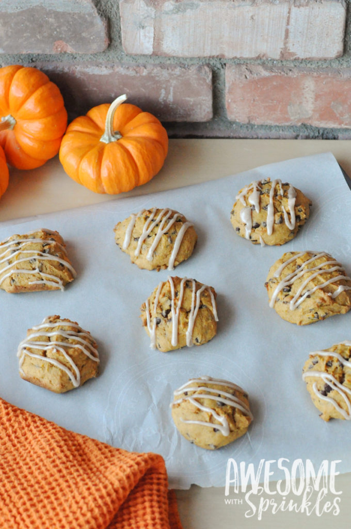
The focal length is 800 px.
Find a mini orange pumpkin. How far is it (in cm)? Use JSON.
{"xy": [114, 148], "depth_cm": 64.4}
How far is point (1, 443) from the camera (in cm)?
54.5
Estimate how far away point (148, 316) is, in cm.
60.0
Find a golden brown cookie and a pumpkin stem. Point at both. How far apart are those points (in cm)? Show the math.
Golden brown cookie: pixel (156, 238), depth ≈ 62.9 cm
Pumpkin stem: pixel (109, 122), depth ≈ 64.7 cm
Gap across the image ≈ 10.2 cm
Depth gap = 64.7 - 62.9 = 1.8 cm
Straight-line distance = √(gap across the image² + depth gap²) = √(10.2² + 1.8²) = 10.4 cm
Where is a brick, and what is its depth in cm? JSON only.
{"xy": [137, 86], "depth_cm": 68.8}
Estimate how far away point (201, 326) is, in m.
0.593
